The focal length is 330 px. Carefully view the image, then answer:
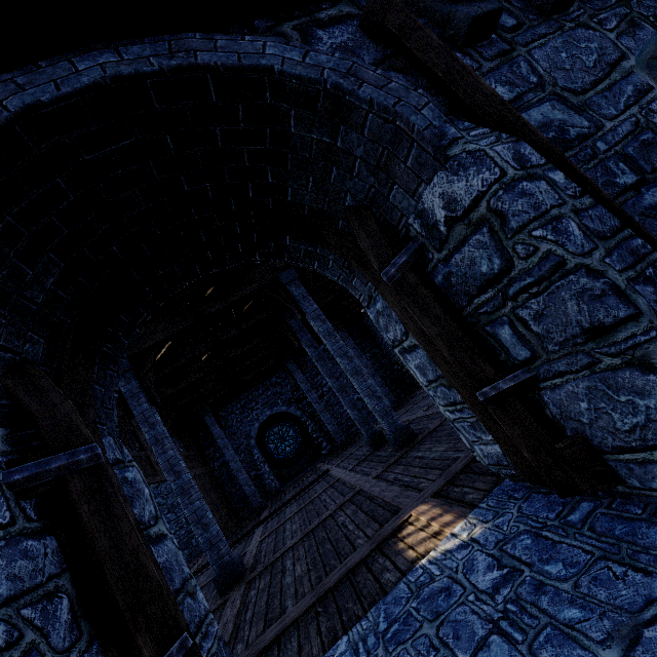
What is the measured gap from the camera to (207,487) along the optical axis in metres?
14.6

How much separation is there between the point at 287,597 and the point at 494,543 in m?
3.12

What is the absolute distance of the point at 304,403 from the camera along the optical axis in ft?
62.5

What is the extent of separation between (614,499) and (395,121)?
280 centimetres

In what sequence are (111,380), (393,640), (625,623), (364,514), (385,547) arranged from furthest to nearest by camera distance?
(364,514) → (385,547) → (111,380) → (393,640) → (625,623)

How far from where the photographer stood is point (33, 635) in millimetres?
1302

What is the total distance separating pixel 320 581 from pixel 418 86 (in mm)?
5162

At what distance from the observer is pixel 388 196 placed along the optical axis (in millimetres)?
2434

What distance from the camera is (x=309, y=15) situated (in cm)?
231

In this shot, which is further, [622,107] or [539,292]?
[622,107]

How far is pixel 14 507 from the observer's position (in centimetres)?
156

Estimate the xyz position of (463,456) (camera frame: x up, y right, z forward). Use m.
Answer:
(-1.82, 1.92, 4.67)

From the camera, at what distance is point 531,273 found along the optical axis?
5.96 feet

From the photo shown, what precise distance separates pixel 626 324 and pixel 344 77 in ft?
6.72

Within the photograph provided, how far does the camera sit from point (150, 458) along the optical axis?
34.0 ft

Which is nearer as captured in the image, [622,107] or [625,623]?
[625,623]

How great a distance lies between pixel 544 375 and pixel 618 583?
1088mm

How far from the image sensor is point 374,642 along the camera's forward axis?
2424mm

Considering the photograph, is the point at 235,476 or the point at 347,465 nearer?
the point at 347,465

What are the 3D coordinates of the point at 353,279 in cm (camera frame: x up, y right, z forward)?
(54, 28, 364)

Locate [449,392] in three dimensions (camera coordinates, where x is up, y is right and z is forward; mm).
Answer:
(-632, 1188, 3236)

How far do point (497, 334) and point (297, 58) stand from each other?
2183mm

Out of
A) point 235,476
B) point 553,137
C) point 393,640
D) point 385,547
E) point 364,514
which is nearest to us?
point 553,137
